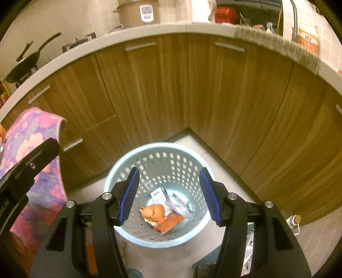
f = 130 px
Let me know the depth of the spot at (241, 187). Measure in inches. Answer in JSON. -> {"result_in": 27.6}
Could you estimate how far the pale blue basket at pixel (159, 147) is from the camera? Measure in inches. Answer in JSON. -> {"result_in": 14.3}
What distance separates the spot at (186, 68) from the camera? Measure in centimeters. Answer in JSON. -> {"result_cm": 65.7}
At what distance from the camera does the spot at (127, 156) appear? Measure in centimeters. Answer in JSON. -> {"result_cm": 34.8}
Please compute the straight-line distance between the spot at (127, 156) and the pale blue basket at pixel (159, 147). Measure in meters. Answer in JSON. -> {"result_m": 0.092}
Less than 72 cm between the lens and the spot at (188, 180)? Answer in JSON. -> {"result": true}
